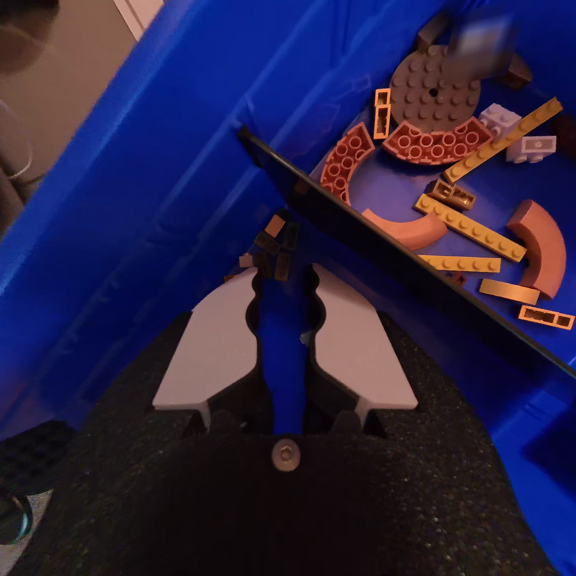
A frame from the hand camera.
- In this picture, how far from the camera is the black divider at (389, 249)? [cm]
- 7.8 centimetres
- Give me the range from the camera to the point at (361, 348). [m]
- 0.078 metres
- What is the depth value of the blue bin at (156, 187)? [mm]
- 67 millimetres
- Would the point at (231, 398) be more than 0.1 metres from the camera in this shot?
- no
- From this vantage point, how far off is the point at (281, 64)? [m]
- 0.071 metres
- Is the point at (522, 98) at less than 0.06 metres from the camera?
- no
